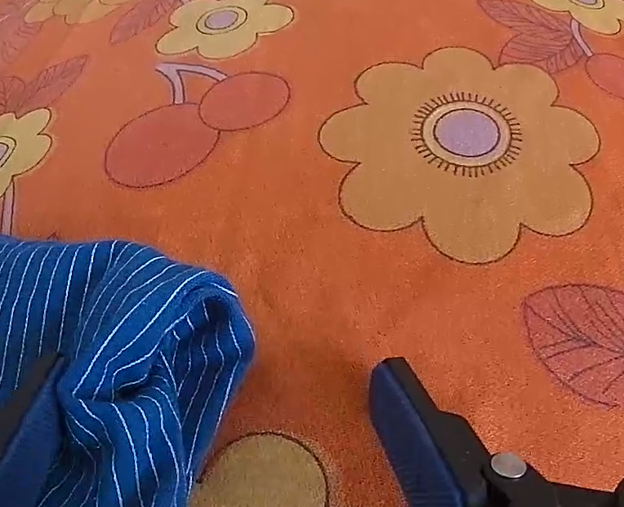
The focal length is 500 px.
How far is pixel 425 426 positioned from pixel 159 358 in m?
0.061

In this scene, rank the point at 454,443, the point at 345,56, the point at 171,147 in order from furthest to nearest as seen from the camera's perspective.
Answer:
the point at 345,56, the point at 171,147, the point at 454,443

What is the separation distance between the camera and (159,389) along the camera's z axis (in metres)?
0.107

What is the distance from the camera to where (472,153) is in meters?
0.169

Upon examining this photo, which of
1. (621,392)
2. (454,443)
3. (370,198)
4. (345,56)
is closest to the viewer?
(454,443)

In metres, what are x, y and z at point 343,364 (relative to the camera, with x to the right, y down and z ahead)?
(0.009, 0.030, 0.133)

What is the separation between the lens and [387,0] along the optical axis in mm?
232

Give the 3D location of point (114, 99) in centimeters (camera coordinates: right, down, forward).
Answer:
(-8.9, -7.2, 21.1)

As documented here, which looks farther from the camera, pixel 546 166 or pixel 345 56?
pixel 345 56

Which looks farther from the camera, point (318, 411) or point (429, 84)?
point (429, 84)

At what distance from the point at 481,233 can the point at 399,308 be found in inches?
1.45

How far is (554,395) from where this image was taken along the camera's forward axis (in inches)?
4.78

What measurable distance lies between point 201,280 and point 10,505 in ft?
0.217

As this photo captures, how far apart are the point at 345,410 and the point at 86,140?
0.156 metres

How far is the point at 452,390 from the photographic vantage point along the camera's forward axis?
0.126 metres

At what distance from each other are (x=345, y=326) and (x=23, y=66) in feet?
0.805

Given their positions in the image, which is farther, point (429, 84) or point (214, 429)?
point (429, 84)

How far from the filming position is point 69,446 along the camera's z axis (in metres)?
0.099

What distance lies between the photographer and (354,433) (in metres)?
0.123

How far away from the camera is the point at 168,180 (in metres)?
0.177

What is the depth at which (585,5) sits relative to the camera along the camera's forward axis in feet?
0.722

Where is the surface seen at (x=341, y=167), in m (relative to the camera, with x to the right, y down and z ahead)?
(0.011, -0.029, 0.171)

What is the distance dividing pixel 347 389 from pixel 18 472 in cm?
8.3
